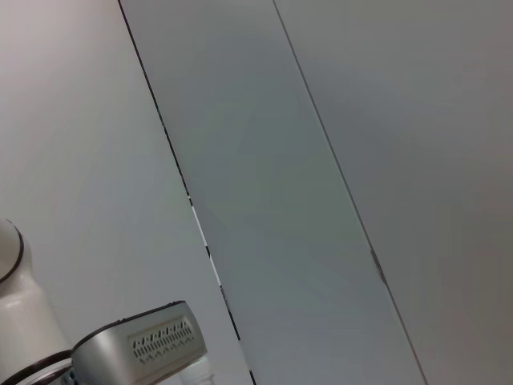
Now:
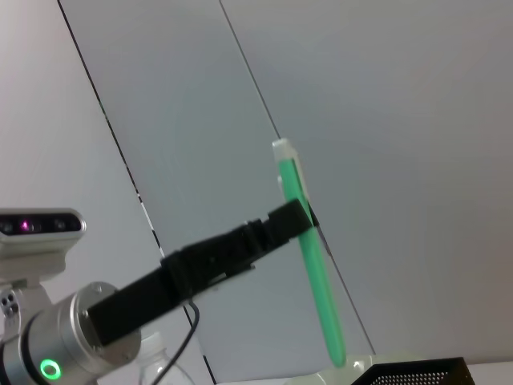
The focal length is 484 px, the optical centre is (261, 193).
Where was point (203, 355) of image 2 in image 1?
[250, 370]
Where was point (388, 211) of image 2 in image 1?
[450, 242]
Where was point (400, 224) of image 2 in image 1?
[463, 257]
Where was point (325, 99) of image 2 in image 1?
[385, 122]
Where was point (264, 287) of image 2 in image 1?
[315, 309]
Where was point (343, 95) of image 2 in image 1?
[405, 118]
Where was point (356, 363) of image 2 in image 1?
out of view
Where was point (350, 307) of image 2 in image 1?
[405, 339]
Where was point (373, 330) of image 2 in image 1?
[430, 366]
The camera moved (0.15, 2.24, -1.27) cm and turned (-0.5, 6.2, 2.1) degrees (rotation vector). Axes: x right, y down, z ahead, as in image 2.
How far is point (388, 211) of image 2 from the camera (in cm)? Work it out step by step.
In image 1: (450, 242)
Lens distortion: small
Corrected for the turn = (450, 242) rotated by (0.5, -6.2, -2.1) degrees = (393, 230)
Disparity in y = 230 - 211 = 19 px
Pixels from centre = 230 - 193 = 37 px
Depth = (focal length · move down - pixels from centre · move ahead) / disparity = (484 · 2.24 - 37 · (-1.27)) / 19 = (1084.16 - (-46.99)) / 19 = 1131.15 / 19 = 59.5 cm
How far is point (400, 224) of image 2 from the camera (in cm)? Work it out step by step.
In image 1: (463, 257)
Lens distortion: small
Corrected for the turn = (463, 257) rotated by (0.5, -6.2, -2.1) degrees = (406, 244)
Disparity in y = 244 - 224 = 20 px
Pixels from centre = 244 - 193 = 51 px
Depth = (focal length · move down - pixels from centre · move ahead) / disparity = (484 · 2.24 - 51 · (-1.27)) / 20 = (1084.16 - (-64.77)) / 20 = 1148.93 / 20 = 57.4 cm
